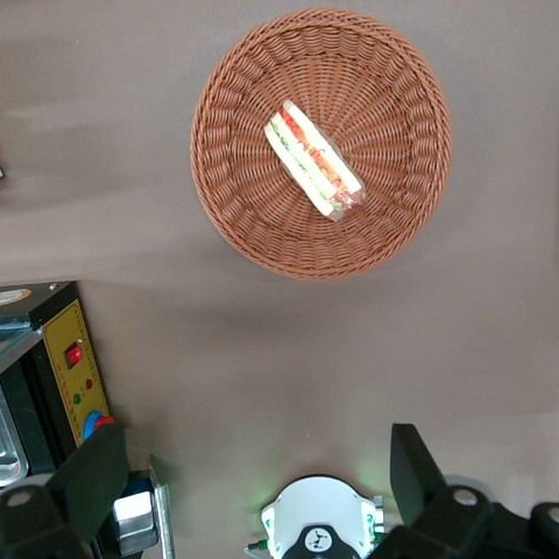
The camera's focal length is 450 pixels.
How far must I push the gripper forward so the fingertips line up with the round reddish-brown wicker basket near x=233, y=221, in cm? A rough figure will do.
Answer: 40 cm
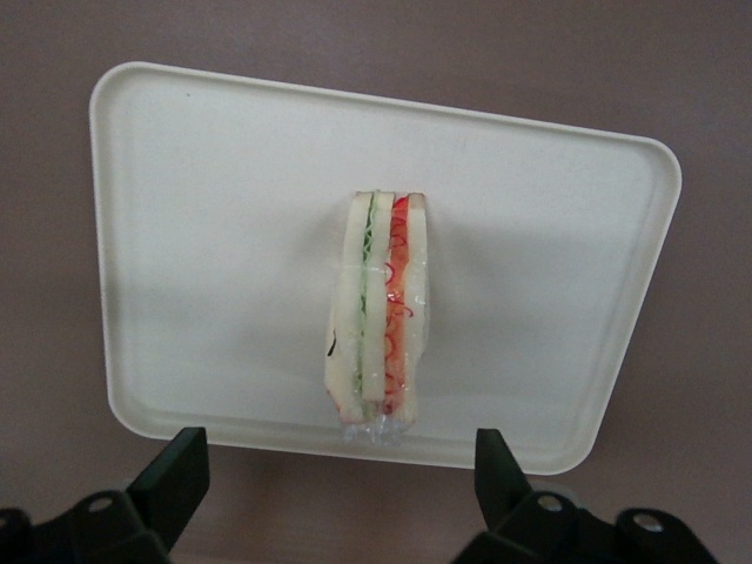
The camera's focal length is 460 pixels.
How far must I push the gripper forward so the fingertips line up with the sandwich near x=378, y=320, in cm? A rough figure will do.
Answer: 9 cm
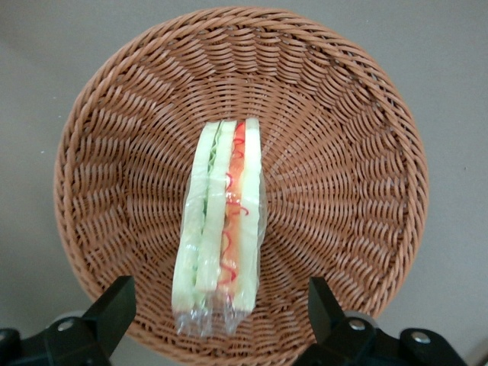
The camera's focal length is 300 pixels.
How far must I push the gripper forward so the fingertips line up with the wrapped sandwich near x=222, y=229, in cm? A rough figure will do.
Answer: 2 cm
